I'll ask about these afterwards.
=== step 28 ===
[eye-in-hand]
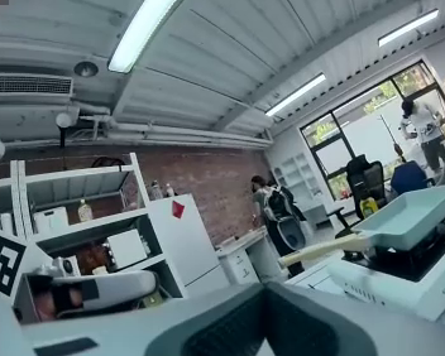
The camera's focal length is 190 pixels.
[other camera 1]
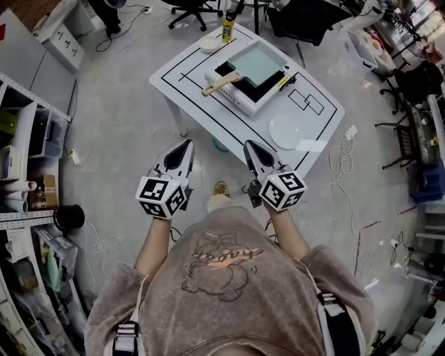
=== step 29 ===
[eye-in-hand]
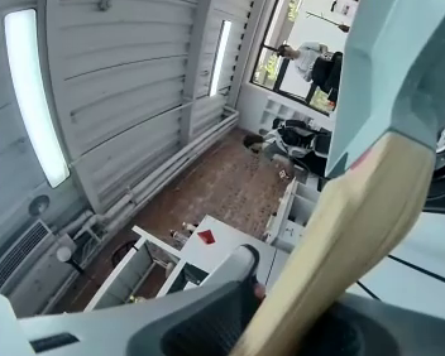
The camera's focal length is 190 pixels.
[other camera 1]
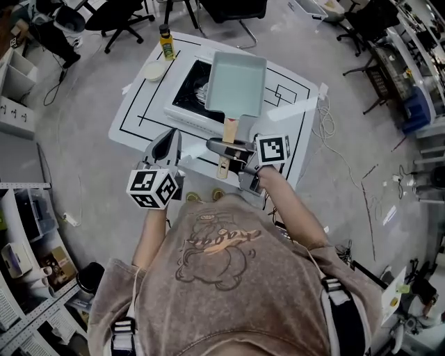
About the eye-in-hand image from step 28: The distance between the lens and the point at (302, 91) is 283 centimetres.
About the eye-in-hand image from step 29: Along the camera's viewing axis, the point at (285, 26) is 327 centimetres out.
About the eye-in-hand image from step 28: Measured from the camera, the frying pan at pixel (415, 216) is 28 centimetres away.
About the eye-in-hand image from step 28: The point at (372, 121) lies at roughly 328 centimetres from the camera.
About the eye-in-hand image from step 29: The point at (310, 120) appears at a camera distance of 366 centimetres.
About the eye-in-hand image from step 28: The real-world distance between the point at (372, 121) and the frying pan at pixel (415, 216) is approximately 429 centimetres.
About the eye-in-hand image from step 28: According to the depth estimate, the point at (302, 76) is 308 centimetres from the camera.
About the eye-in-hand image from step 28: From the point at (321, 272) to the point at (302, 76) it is 355 centimetres.
